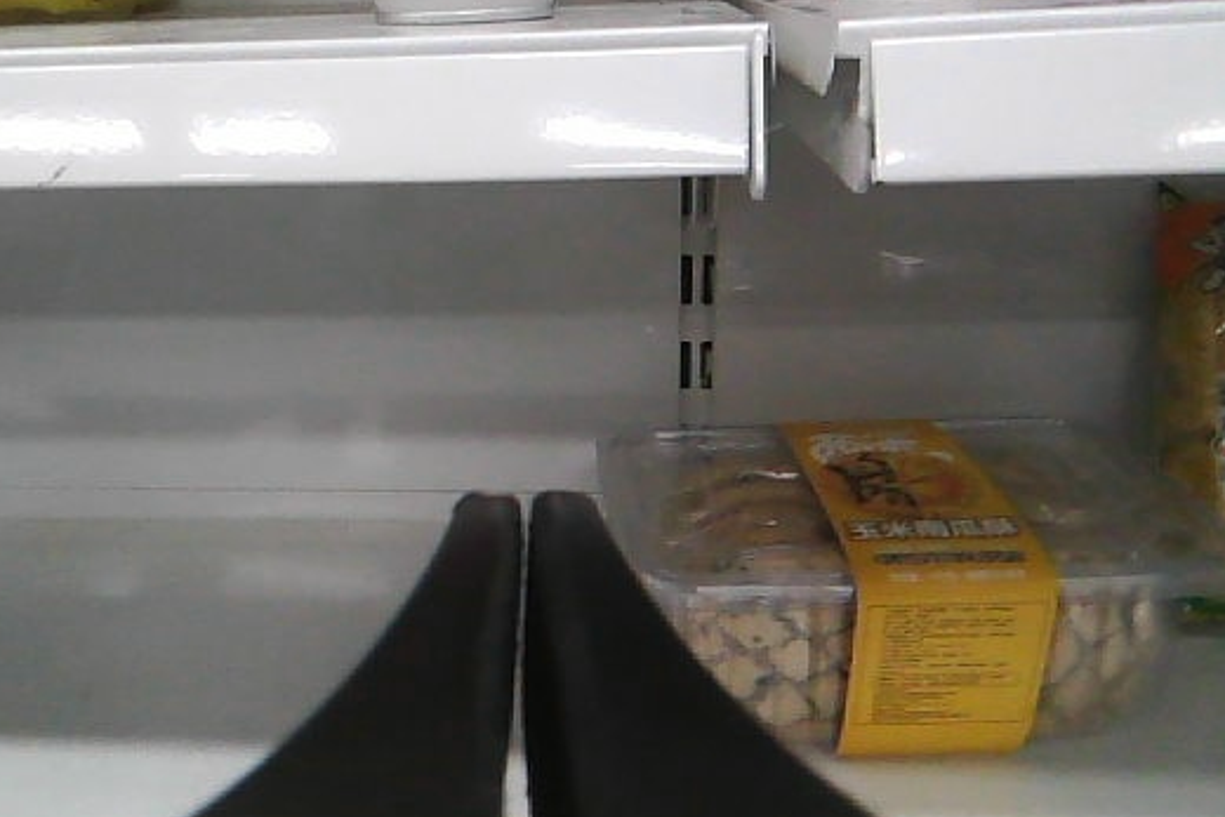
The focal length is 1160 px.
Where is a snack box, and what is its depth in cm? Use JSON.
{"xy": [719, 523], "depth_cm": 48.8}
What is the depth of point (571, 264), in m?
0.63
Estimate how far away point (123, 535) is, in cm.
68.6
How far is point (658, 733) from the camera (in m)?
0.07
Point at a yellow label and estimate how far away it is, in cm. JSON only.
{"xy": [955, 578], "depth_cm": 42.9}
